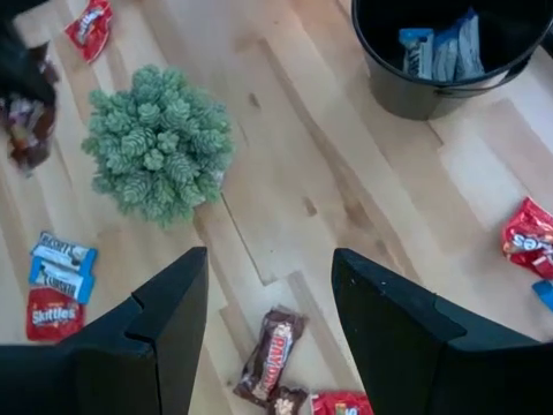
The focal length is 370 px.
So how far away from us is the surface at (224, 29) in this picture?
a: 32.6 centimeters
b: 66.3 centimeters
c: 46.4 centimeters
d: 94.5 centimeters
c
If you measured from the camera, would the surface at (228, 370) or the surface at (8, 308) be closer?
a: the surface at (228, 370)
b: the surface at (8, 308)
a
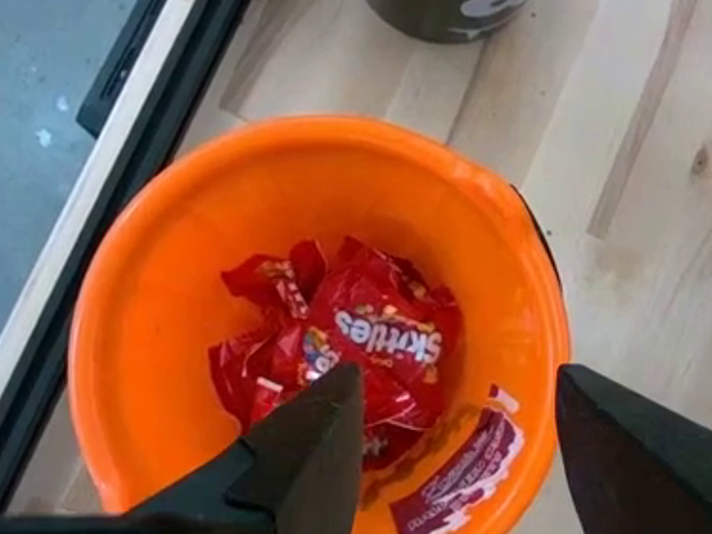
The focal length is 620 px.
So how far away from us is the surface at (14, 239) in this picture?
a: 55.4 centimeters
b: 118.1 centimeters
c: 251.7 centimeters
b
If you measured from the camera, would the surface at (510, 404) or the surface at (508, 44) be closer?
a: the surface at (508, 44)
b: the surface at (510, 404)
b
